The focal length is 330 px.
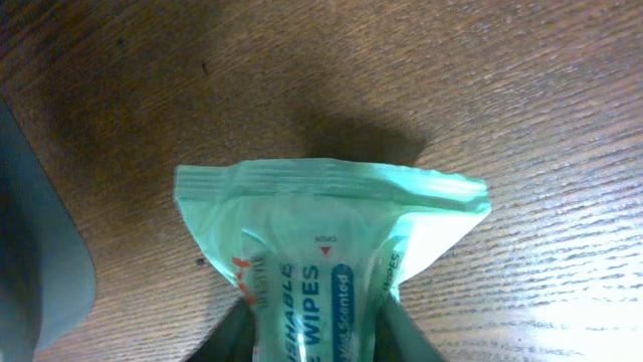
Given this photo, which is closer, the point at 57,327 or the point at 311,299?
the point at 311,299

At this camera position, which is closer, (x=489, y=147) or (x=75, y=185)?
(x=489, y=147)

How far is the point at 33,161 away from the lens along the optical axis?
14.1 cm

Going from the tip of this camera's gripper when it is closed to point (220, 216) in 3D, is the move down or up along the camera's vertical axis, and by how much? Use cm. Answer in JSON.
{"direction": "up", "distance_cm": 2.5}

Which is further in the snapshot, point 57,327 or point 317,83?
point 57,327

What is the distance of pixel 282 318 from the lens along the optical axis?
0.241 feet

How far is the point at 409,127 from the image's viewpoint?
10.3cm

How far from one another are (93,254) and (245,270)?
0.362 ft

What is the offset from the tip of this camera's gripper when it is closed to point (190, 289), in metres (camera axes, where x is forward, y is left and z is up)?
(0.044, 0.055, -0.012)

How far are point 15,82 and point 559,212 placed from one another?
21.1 centimetres

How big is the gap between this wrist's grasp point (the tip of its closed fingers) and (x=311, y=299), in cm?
2.4

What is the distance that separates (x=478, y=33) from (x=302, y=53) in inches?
2.07

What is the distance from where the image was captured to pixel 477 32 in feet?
0.30

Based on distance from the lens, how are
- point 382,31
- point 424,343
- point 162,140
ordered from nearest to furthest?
point 424,343 < point 382,31 < point 162,140

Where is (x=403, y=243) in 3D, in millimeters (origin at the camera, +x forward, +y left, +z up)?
(80, -21, -16)

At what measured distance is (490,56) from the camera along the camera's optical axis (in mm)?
93

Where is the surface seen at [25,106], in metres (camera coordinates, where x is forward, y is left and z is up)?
(0.138, 0.125, 0.031)

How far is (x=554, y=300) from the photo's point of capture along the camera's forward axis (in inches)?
4.10

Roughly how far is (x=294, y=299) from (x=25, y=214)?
12.9 cm

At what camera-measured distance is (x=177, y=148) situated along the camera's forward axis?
125 millimetres

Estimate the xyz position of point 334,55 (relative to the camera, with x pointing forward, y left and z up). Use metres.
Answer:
(0.103, -0.005, 0.039)

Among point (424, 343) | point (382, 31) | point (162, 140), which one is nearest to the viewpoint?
point (424, 343)

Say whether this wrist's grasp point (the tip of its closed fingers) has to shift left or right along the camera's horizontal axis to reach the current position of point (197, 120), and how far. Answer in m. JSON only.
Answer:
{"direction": "left", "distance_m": 0.044}

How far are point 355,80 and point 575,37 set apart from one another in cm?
6.1

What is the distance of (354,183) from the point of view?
8.0 centimetres

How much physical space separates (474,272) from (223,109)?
0.10 m

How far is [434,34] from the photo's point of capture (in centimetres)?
9.5
